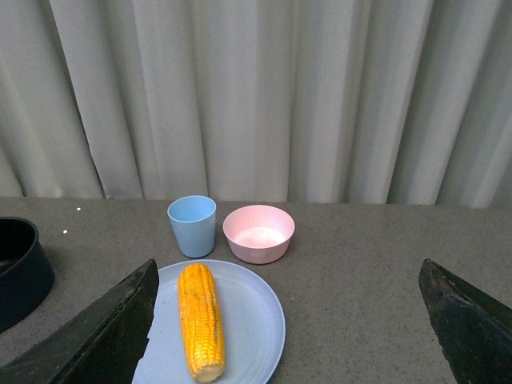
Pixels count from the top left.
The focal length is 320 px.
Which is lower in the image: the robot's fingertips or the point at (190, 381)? In the image, the point at (190, 381) appears lower than the robot's fingertips.
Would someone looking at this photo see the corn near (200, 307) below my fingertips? Yes.
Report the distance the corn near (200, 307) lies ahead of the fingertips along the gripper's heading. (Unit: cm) About 18.9 cm, forward only.
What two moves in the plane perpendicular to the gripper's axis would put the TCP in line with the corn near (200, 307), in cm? Go 7.7 cm left and 24.0 cm down.
